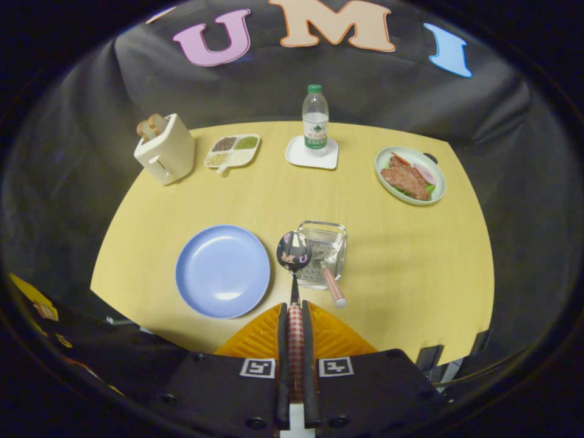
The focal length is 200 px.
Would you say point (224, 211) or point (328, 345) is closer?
point (328, 345)

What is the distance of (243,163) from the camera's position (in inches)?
19.41

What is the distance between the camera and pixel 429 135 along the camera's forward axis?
532 millimetres

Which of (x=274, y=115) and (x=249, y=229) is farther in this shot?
(x=274, y=115)

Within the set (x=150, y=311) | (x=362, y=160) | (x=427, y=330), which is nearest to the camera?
(x=427, y=330)

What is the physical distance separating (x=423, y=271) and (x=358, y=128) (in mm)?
521

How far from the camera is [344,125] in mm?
572

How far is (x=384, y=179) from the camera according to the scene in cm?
40.9

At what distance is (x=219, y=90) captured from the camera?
533mm

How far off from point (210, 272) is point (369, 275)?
12.14 inches

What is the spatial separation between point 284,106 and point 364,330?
75.2 centimetres

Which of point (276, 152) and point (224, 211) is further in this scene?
point (276, 152)

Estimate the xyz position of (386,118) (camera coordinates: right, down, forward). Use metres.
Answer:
(0.315, -0.393, 0.539)

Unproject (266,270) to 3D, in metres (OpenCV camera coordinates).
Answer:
(-0.045, 0.104, 0.341)

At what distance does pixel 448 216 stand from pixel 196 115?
944 millimetres

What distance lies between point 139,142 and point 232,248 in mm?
463

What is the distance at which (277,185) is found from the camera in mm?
463

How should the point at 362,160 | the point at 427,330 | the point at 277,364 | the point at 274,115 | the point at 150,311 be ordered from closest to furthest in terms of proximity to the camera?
the point at 277,364, the point at 427,330, the point at 150,311, the point at 362,160, the point at 274,115

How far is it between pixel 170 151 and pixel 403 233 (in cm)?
60.0

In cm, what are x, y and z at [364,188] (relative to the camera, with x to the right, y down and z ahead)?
(16.5, -8.2, 43.2)

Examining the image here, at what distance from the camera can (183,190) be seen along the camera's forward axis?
49.8 centimetres

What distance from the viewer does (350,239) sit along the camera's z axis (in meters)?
0.372

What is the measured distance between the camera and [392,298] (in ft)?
0.991
